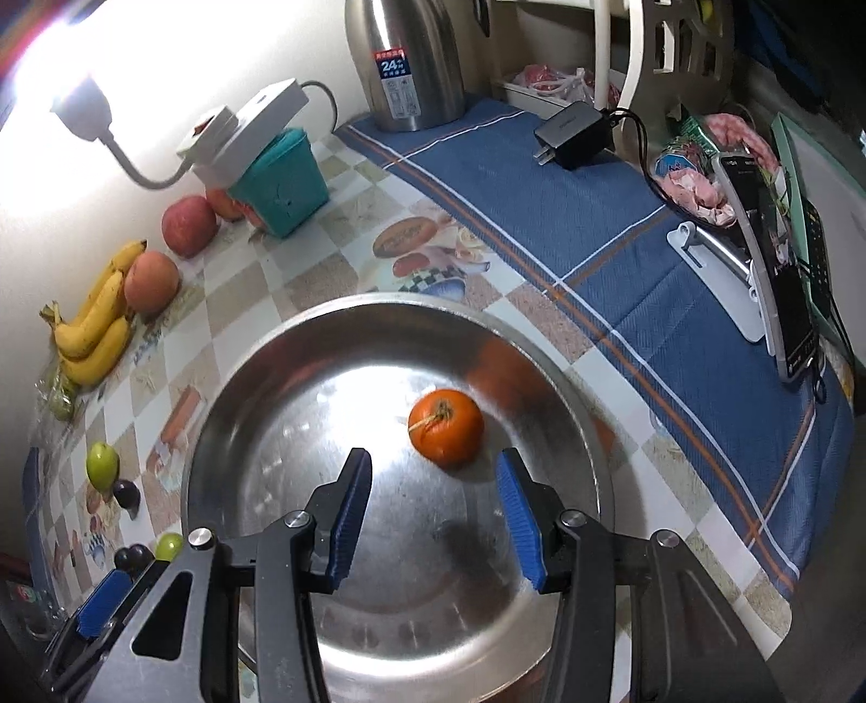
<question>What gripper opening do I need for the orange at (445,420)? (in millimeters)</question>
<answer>38 millimeters</answer>
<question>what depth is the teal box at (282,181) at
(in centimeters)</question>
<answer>23.2 centimeters</answer>
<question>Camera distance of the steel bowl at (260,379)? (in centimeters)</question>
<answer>18.9 centimeters</answer>
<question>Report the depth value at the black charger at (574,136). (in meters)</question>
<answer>0.220 meters</answer>
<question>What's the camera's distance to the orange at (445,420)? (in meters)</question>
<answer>0.147 meters</answer>
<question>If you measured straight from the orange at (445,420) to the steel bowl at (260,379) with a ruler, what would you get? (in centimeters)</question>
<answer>12.2 centimeters</answer>
